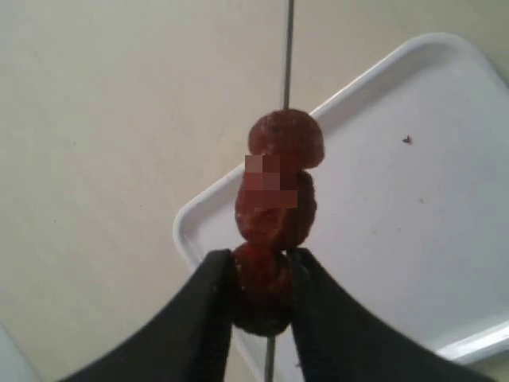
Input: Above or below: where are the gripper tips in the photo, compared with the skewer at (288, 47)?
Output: below
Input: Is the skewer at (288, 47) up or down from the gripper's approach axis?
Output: up
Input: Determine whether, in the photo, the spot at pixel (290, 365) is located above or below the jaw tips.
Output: below
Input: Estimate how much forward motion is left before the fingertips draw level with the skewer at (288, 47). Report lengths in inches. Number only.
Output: 7.6
